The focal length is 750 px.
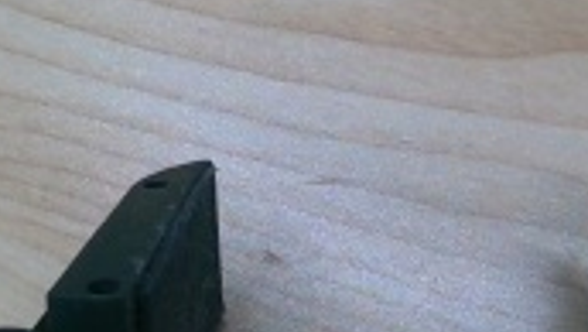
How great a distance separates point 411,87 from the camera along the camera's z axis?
0.13 meters

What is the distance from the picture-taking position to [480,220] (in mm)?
113

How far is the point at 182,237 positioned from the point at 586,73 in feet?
0.27

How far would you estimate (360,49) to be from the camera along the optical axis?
5.19 inches

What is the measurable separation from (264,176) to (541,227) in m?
0.04

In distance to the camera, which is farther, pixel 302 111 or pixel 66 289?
pixel 302 111

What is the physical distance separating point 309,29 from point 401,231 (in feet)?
0.14

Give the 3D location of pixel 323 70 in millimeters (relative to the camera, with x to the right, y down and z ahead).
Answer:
(5, -17, 130)

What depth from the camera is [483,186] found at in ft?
0.38

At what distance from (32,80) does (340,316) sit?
2.69 inches

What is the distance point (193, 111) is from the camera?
12.7 centimetres

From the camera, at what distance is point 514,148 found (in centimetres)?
11.9

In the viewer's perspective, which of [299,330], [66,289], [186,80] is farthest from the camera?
[186,80]

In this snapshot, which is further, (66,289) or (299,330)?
(299,330)

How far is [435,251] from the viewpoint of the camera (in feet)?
0.36

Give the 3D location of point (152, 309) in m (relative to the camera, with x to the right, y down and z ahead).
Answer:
(-0.013, 0.013, 0.069)

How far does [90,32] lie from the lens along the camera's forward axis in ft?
0.45

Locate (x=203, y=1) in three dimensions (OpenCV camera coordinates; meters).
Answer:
(-0.016, -0.030, 0.140)

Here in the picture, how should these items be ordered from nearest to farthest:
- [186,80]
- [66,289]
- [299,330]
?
[66,289] < [299,330] < [186,80]

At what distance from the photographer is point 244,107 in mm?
127

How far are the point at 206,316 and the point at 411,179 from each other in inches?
1.57

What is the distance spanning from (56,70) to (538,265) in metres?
0.09

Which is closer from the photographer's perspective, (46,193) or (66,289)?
(66,289)
